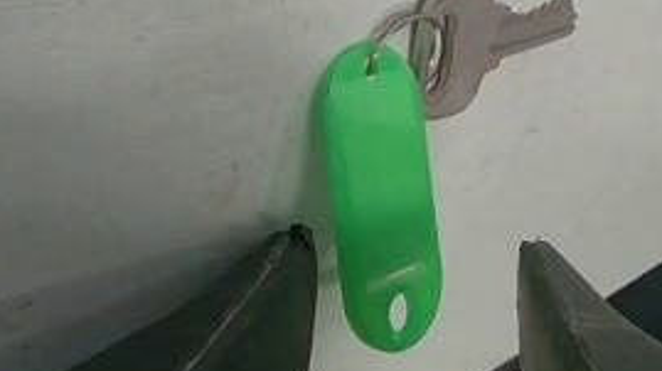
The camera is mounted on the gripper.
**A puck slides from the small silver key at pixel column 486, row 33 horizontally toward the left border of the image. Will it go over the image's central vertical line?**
Yes

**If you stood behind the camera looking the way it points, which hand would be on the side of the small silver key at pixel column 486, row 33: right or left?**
Right

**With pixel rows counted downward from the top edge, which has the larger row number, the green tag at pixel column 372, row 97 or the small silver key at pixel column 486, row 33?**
The green tag

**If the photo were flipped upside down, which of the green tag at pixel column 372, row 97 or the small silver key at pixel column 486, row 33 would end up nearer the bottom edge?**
The small silver key

